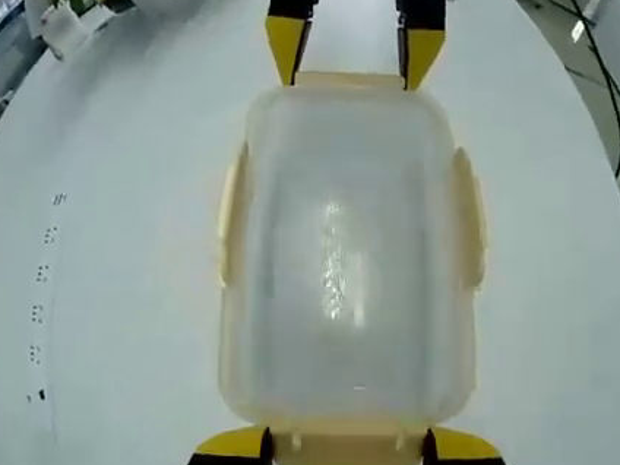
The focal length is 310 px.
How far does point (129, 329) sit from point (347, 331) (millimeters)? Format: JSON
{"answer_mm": 171}
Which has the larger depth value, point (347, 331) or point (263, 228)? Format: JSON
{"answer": "point (263, 228)"}
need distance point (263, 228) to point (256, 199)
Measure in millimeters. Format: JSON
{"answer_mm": 24}
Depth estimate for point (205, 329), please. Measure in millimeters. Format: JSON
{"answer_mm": 197}
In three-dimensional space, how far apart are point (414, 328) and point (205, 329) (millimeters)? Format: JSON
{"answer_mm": 137}
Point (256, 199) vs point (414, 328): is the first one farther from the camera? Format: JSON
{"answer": true}
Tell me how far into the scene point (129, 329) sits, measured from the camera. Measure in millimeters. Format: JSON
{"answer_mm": 205}
